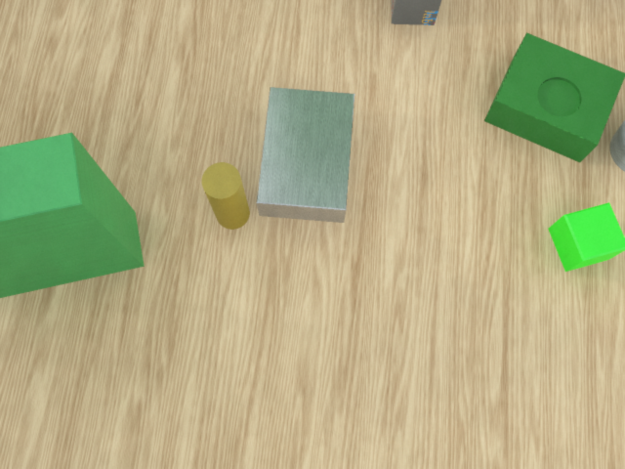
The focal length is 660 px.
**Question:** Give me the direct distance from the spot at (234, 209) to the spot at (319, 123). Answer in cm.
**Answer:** 10

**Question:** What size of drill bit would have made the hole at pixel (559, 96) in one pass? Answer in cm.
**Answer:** 4

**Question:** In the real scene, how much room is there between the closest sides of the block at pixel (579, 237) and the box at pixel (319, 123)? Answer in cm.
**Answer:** 17

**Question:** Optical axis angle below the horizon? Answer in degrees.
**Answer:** 73

